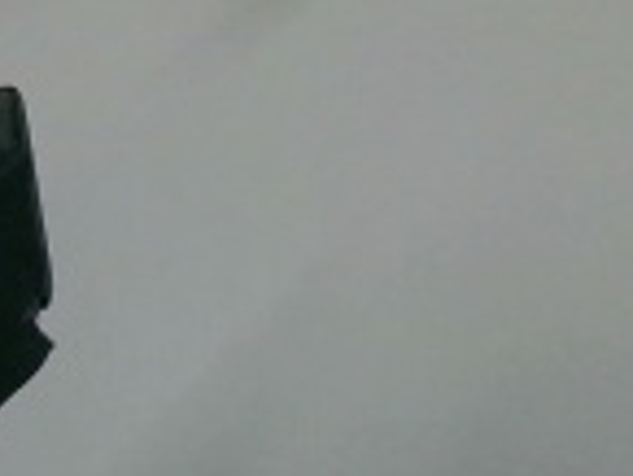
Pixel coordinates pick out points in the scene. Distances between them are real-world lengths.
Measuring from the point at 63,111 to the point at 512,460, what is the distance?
15.7 cm

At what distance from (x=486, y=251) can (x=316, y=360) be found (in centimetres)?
4.0

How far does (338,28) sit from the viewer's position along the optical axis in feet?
0.82

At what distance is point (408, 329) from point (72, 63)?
142mm

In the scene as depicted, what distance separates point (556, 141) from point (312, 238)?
0.186 ft

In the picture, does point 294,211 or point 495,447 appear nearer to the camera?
point 495,447

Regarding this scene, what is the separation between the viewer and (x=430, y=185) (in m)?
0.20

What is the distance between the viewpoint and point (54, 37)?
28.3 cm

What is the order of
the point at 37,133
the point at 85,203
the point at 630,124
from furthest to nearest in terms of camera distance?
the point at 37,133, the point at 85,203, the point at 630,124

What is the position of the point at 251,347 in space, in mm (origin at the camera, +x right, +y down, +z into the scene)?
(-12, 21, 187)

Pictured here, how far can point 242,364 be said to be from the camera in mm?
184

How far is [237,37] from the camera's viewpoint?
26.0 cm

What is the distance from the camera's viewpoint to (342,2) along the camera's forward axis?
0.26 m

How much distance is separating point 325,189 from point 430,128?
0.03 m

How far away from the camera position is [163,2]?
0.28m

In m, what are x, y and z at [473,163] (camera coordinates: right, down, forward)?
(0.035, -0.016, 0.204)

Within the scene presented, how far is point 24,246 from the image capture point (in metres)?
0.09

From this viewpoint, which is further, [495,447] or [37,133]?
[37,133]

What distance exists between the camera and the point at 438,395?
0.17 metres

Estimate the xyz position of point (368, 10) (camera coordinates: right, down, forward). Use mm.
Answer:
(15, -62, 253)

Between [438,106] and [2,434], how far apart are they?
0.376 feet

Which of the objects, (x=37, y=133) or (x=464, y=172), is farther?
(x=37, y=133)

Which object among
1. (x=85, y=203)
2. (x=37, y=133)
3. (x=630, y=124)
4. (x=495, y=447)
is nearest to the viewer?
(x=495, y=447)
